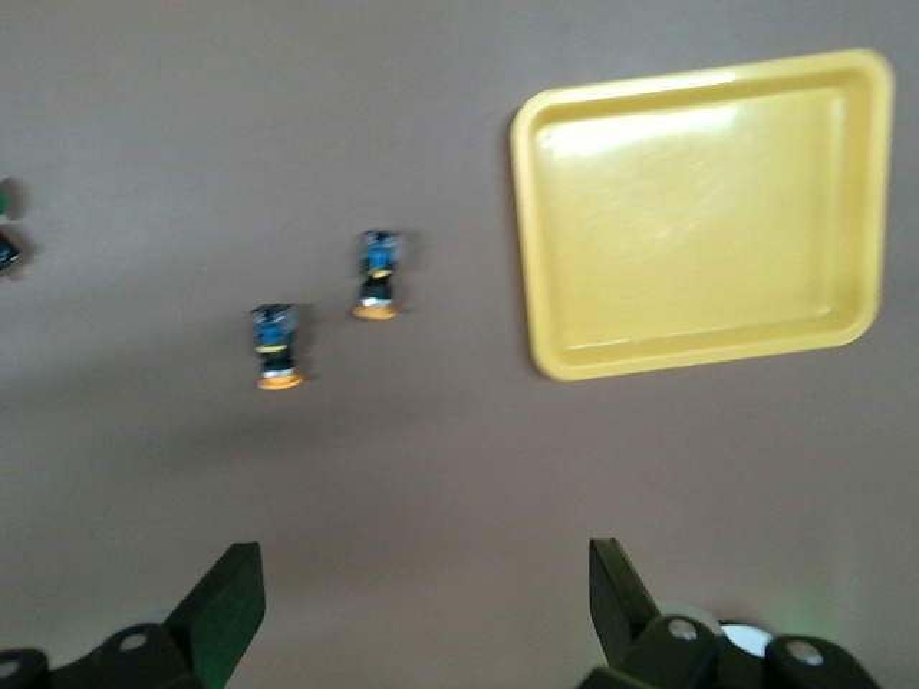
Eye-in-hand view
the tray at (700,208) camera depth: 526 millimetres.
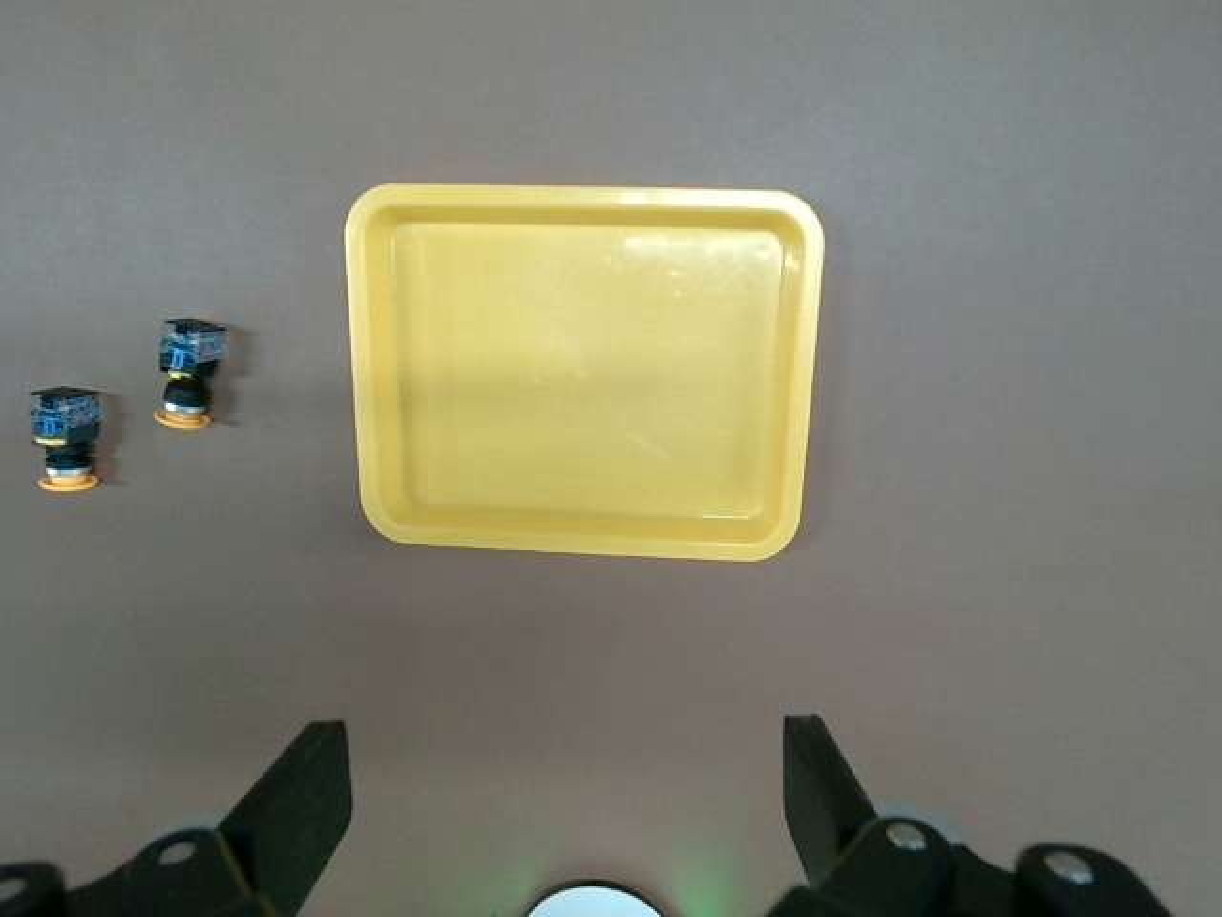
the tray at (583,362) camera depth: 553 millimetres.
